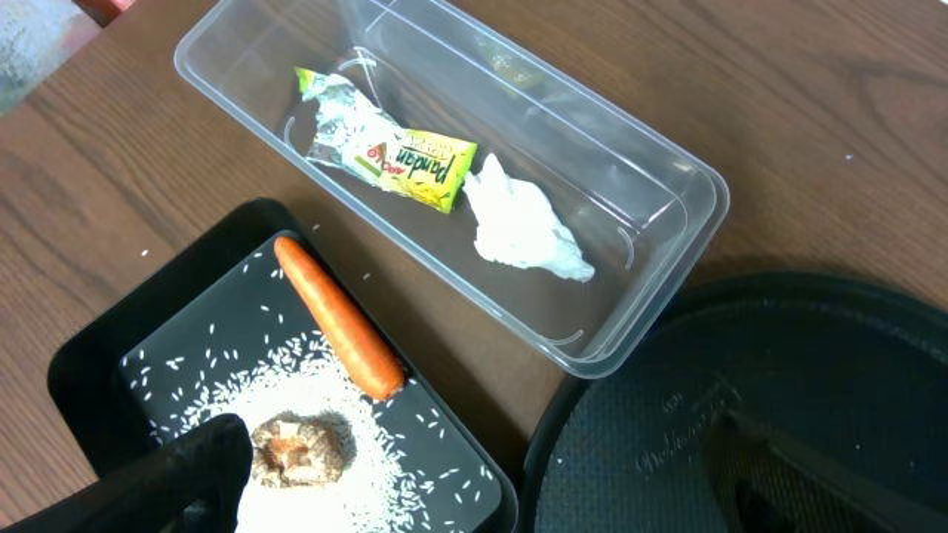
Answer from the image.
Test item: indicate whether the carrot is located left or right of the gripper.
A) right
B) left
B

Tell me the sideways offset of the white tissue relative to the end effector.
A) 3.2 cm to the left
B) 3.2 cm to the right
B

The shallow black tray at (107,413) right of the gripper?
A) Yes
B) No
B

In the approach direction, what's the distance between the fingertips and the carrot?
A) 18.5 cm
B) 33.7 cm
A

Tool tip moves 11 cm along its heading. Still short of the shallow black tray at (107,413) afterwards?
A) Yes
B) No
A

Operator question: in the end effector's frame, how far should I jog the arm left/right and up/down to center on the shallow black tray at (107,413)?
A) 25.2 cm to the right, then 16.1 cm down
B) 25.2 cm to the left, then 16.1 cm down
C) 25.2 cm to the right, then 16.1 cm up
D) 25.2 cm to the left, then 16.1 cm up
B

